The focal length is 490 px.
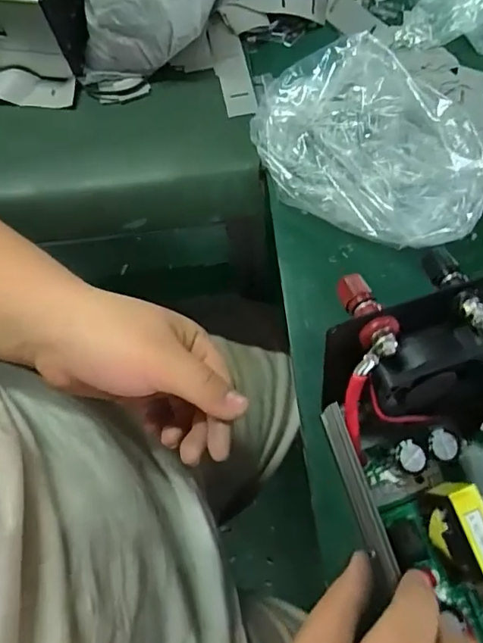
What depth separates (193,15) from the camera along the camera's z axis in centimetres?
36.5

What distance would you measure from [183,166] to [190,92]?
6.6 cm

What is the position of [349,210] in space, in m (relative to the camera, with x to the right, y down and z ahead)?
(0.078, -0.081, 0.342)

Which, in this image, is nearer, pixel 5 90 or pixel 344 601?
pixel 344 601

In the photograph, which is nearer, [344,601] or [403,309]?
[403,309]

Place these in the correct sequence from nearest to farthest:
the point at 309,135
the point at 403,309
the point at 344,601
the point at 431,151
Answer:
the point at 403,309 < the point at 344,601 < the point at 431,151 < the point at 309,135

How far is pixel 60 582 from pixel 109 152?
28.9cm

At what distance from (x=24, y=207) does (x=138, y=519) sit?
24.4cm

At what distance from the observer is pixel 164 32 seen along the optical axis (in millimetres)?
353

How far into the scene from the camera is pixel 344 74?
0.357 m

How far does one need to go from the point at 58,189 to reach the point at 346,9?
0.298 metres

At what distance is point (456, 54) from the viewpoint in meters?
0.396

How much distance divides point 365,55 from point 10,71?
28.6 cm

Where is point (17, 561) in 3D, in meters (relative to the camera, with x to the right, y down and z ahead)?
(-0.106, 0.112, 0.259)

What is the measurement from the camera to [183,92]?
391 mm

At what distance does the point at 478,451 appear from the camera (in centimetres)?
29.6

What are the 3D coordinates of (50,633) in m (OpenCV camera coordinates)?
(-0.092, 0.150, 0.268)

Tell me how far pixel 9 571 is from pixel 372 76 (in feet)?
1.238

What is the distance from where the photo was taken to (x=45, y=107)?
39.3cm

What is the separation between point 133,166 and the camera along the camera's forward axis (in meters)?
0.384

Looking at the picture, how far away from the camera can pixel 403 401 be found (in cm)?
25.8

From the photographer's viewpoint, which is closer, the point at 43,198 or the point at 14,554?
the point at 14,554

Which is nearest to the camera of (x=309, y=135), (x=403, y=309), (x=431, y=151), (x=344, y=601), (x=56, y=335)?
(x=403, y=309)
